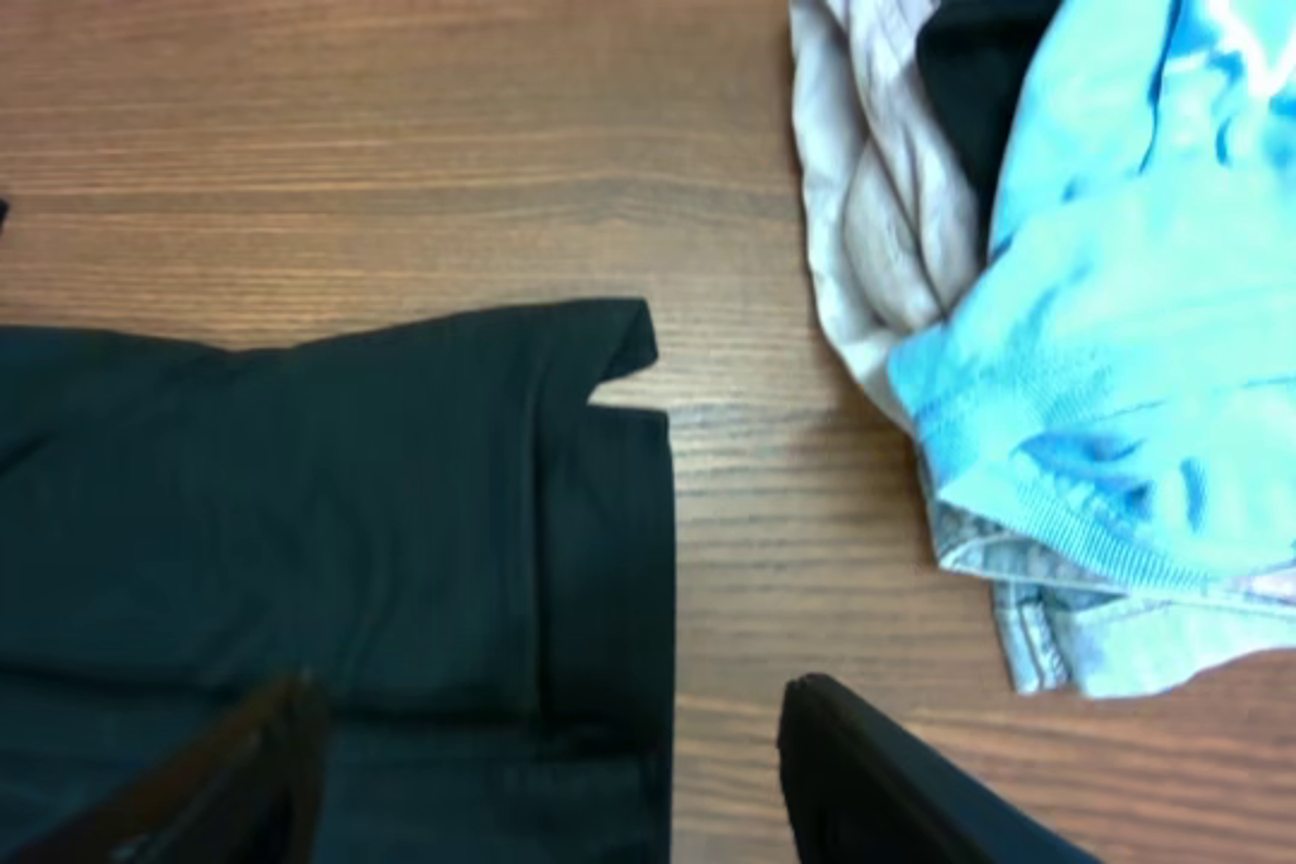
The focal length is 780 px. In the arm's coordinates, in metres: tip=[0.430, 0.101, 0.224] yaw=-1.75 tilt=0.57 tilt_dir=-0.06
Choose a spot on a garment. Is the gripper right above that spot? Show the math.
Garment: pixel (1124, 356)
Going straight down, the gripper lands at: (595, 591)
Gap right in the picture ≈ 0.134 m
Gap up in the picture ≈ 0.067 m
Picture right, in the arm's axes = (cos(yaw), sin(yaw)) = (cos(-1.75), sin(-1.75)) = (-0.178, -0.984)
Picture up, in the arm's axes = (-sin(yaw), cos(yaw)) = (0.984, -0.178)
Move = gap right · picture right + gap up · picture up = 0.134 · (-0.178, -0.984) + 0.067 · (0.984, -0.178) = (0.042, -0.144) m
Goal = tip + move = (0.430, 0.101) + (0.042, -0.144) = (0.472, -0.043) m
Length of the move = √(0.042² + (-0.144)²) = 0.150 m
Lined up (within 0.02 m)? 0.150 ≥ 0.02, so no
